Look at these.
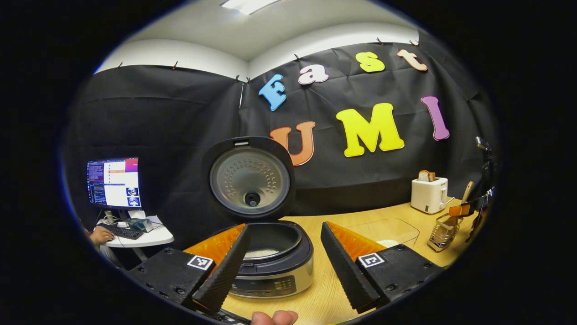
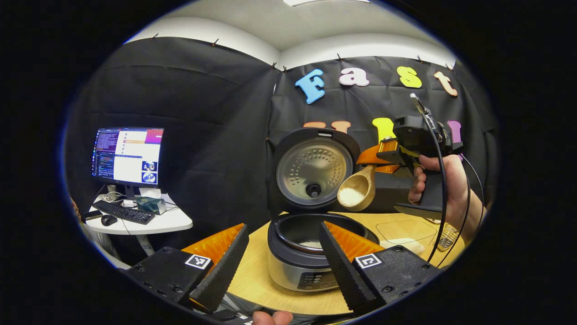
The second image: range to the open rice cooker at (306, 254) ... 183 mm
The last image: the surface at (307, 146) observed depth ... 306 mm
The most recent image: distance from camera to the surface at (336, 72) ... 888 mm
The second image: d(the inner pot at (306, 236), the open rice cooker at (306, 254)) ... 183 mm
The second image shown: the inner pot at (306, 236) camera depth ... 351 mm
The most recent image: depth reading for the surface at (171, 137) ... 608 mm
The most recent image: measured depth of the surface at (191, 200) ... 711 mm
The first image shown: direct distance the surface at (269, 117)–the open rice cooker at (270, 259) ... 1007 mm
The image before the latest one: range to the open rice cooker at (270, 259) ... 166 mm
